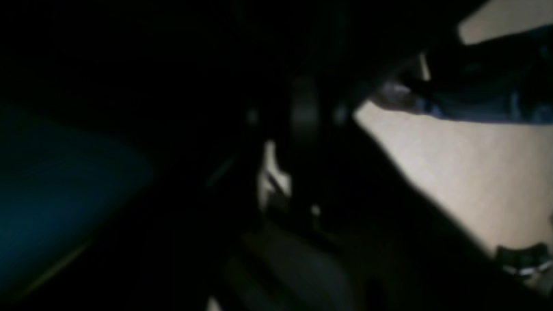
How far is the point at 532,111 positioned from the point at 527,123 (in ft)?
0.184

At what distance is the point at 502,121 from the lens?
0.929 meters

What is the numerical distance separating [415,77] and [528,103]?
436mm

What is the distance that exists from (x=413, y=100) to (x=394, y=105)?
64 millimetres

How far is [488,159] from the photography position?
141.1 centimetres

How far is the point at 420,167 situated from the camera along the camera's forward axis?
125.9 centimetres

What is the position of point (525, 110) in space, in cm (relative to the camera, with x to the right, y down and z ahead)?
(58.1, -10.5, 83.1)

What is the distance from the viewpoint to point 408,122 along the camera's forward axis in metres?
1.210

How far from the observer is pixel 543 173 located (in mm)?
1587

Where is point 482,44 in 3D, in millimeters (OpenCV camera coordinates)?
(603, -324, 1037)

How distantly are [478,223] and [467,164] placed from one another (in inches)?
10.04

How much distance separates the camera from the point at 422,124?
1.238m

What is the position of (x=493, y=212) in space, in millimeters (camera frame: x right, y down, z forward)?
(868, 228, 1465)

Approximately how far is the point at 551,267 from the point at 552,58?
4.280 feet

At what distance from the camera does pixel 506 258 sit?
154.6 cm

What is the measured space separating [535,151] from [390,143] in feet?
2.693

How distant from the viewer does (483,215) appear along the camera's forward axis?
144.1 centimetres

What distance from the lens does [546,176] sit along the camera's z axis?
160.6cm
